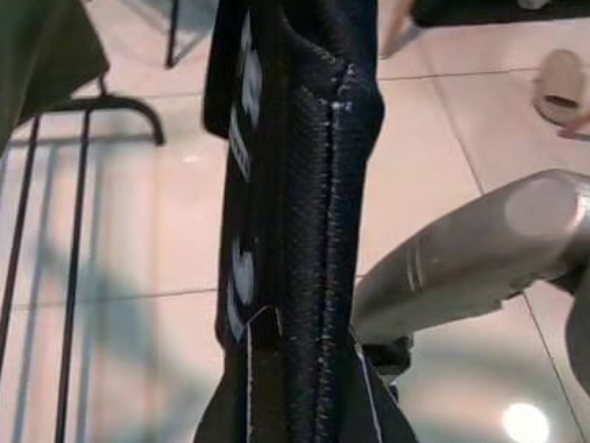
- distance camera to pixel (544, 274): 42.8 cm.
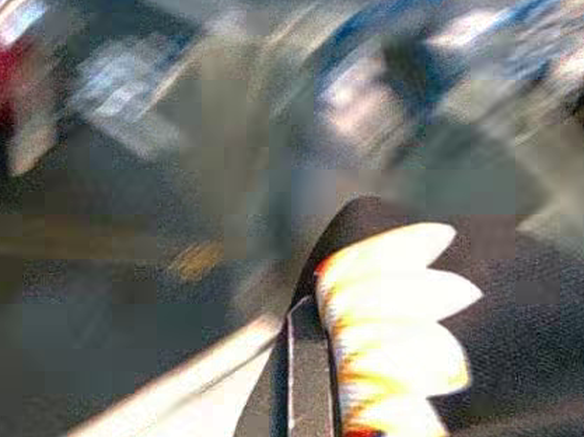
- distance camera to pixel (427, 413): 7.1 cm.
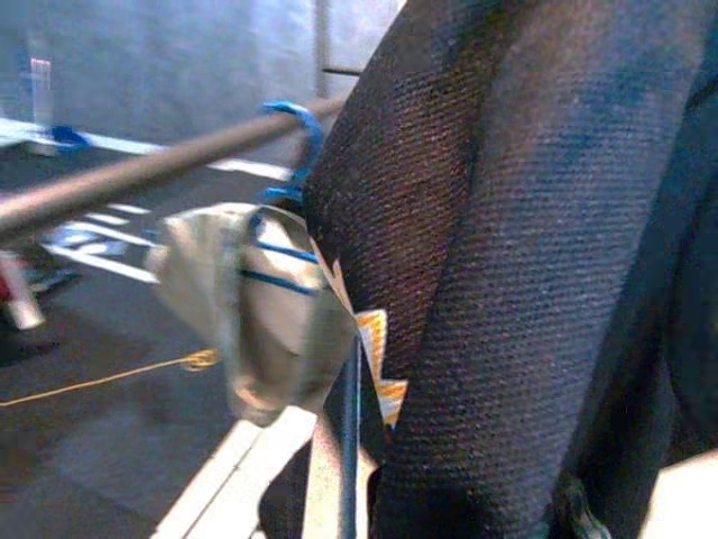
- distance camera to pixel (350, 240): 7.3 cm.
